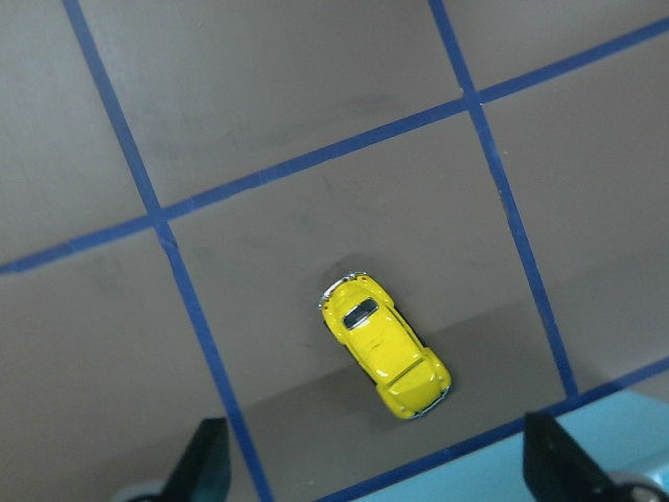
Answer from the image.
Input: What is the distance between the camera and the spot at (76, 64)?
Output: 333 millimetres.
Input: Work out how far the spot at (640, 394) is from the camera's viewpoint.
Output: 363 millimetres.
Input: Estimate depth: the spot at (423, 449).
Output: 362 millimetres.
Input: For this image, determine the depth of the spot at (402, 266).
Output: 355 millimetres.
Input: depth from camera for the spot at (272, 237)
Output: 347 millimetres.
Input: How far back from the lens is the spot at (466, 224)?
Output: 355 millimetres.
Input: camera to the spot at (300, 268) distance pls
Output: 350 millimetres.
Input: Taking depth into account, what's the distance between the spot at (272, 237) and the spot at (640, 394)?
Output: 298 millimetres.
